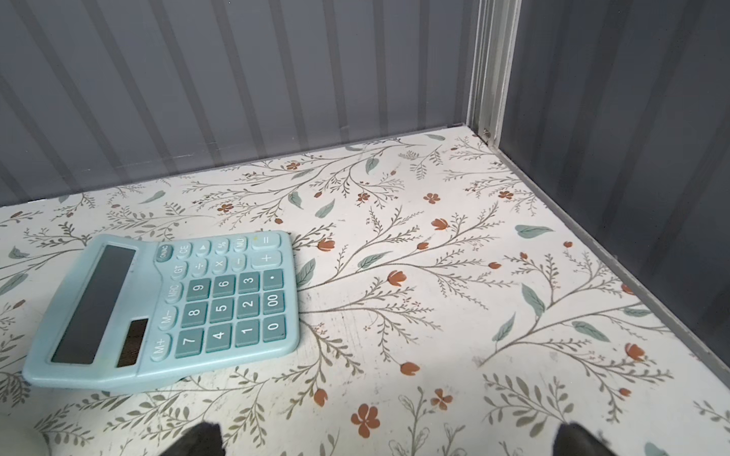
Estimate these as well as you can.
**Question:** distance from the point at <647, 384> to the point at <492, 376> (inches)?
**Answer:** Around 3.6 inches, point to point.

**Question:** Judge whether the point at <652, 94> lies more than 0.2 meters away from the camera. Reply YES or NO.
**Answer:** YES.

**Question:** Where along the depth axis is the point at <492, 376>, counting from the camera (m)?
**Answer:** 0.204 meters, roughly.

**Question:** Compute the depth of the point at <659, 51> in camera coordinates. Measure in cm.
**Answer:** Its depth is about 24.6 centimeters.

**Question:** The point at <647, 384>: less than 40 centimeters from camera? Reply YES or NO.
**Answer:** YES.

